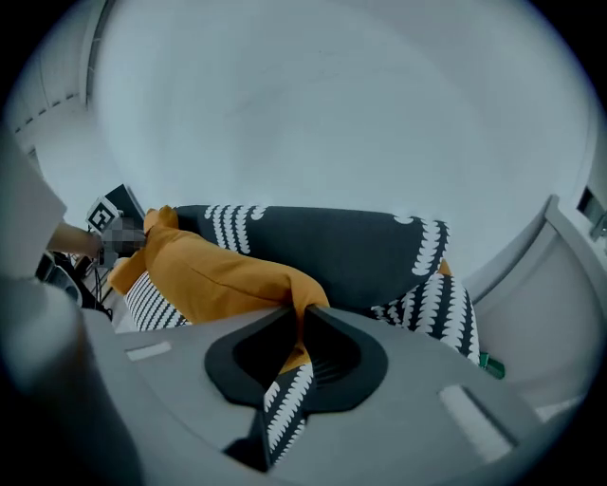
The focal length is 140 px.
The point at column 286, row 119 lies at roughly 26.6 centimetres from the camera.
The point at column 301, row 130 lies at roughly 27.5 centimetres from the camera.
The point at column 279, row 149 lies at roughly 32.3 centimetres from the camera.
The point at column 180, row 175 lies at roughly 51.1 centimetres from the camera.
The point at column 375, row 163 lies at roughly 26.7 centimetres from the camera.
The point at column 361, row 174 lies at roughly 29.2 centimetres from the camera.
